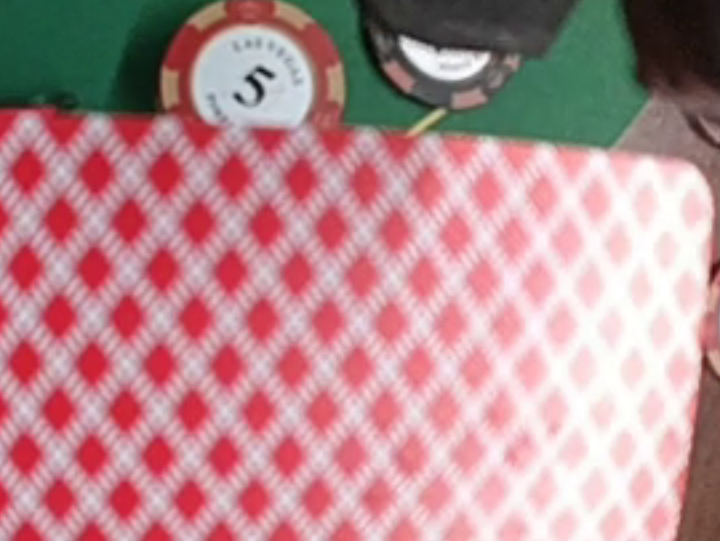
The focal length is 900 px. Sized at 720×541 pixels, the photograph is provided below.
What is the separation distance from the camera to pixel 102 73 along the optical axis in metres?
0.197

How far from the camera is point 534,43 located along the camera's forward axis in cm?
6.8

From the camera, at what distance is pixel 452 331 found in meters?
0.054

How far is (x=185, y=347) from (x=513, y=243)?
2.1 centimetres

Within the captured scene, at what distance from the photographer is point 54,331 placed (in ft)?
0.157

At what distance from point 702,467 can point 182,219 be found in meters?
0.234

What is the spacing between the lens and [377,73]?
0.214m

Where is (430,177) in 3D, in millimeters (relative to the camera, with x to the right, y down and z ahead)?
(4, -5, 53)

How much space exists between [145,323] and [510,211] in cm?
2.3

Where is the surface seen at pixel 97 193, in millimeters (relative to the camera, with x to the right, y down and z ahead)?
(-14, -4, 48)

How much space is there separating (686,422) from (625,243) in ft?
0.047

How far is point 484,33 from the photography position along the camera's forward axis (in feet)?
0.217

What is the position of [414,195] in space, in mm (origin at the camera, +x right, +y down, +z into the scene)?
(3, -4, 53)

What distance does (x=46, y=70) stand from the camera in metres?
0.194

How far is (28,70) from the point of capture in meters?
0.193

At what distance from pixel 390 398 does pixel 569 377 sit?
12mm

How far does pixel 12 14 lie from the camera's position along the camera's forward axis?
191 millimetres
